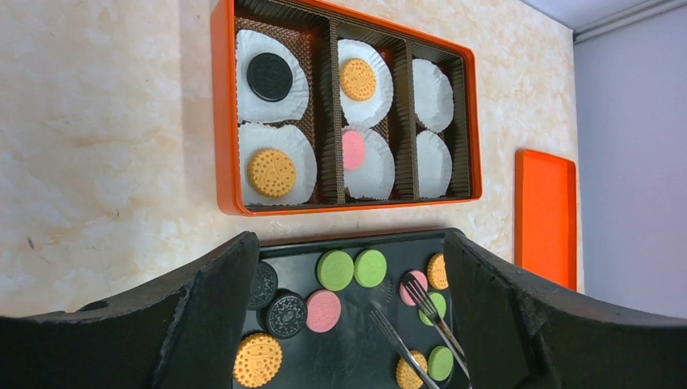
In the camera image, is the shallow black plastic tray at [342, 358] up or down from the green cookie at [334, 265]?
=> down
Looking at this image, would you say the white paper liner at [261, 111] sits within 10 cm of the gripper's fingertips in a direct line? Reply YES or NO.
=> NO
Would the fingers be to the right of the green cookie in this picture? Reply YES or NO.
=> YES
